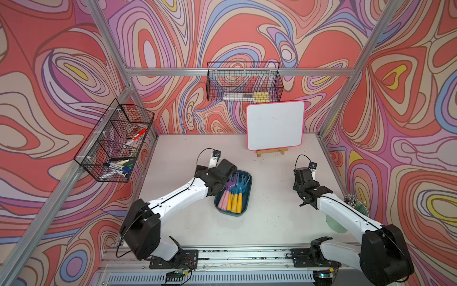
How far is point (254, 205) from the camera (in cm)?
90.7
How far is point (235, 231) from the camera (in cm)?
82.8
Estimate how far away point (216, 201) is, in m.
0.85
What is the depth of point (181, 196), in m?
0.50
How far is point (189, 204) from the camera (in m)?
0.52
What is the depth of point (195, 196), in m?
0.53
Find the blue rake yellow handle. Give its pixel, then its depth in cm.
(241, 185), 90.8 cm
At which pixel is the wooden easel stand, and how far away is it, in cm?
(259, 152), 107.8 cm
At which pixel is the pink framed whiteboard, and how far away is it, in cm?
(274, 125), 103.6 cm
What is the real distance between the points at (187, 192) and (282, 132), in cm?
72.6
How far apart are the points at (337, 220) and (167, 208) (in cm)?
50.6
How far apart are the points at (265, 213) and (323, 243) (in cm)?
28.8
